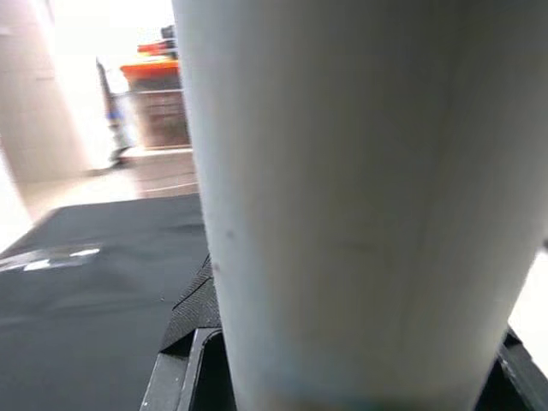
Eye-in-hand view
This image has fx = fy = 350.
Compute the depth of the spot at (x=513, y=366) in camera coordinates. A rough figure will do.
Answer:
approximately 6 centimetres
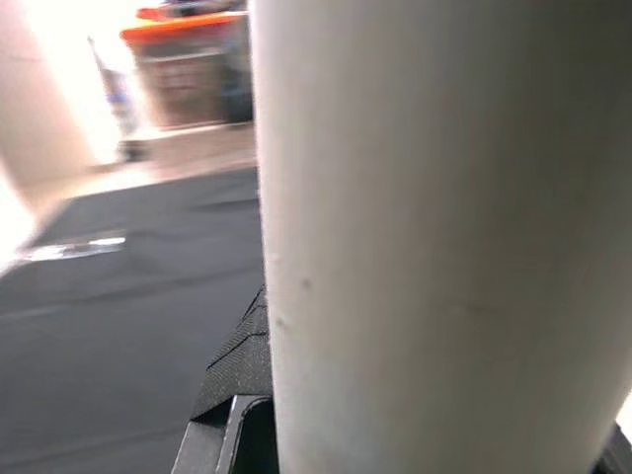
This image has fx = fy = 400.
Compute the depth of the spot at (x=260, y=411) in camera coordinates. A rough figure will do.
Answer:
approximately 6 centimetres
